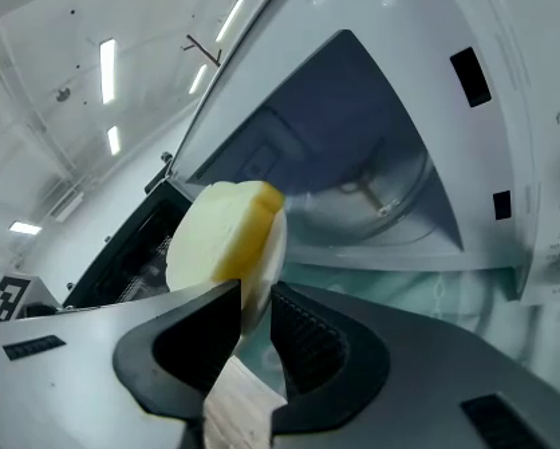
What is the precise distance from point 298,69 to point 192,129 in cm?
11.9

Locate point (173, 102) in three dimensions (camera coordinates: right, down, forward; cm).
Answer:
(-275.2, -306.7, 415.1)

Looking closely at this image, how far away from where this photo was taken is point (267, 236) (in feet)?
0.396

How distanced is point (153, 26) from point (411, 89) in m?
4.252

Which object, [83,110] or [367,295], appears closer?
[367,295]

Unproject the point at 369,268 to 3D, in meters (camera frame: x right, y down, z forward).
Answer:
(0.102, 0.053, 0.230)

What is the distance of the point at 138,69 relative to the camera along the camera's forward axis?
253.1 cm

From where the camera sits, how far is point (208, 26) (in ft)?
9.116

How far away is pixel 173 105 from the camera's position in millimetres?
4140

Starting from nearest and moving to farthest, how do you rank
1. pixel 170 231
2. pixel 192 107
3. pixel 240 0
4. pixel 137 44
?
pixel 170 231
pixel 137 44
pixel 240 0
pixel 192 107

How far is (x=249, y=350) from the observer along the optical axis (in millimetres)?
296

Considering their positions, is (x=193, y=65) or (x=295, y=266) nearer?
(x=295, y=266)

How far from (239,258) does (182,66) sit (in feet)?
17.263

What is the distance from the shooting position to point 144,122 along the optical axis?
3.929m

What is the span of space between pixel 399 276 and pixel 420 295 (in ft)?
0.103

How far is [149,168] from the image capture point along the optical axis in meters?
4.018

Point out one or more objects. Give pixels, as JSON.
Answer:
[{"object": "food", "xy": [223, 231]}]

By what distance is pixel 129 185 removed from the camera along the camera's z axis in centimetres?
385.6
